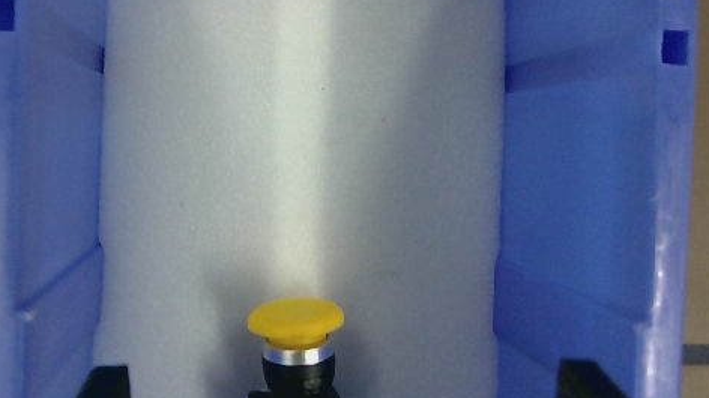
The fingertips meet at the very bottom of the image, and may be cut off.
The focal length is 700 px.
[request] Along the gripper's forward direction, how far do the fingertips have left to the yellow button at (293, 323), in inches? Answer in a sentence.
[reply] The approach-axis offset between the TCP and the yellow button at (293, 323) is 4.4 in.
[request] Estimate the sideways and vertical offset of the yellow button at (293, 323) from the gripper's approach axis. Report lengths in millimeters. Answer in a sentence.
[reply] The alignment correction needed for the yellow button at (293, 323) in the tool frame is 10 mm left and 32 mm down.
